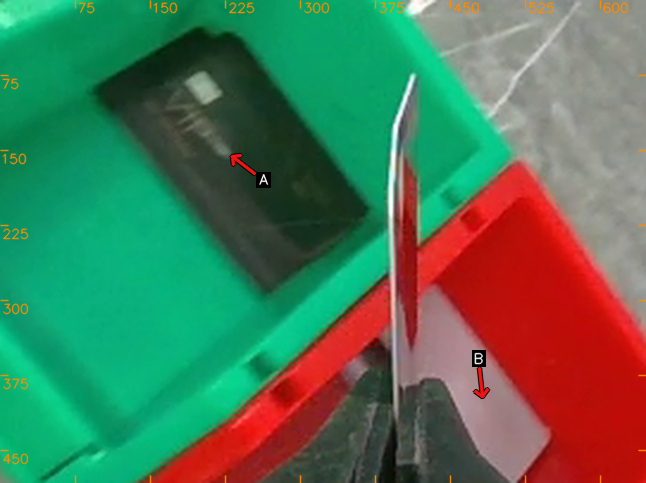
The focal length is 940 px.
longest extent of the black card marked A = 94 millimetres
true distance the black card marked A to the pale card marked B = 135 millimetres
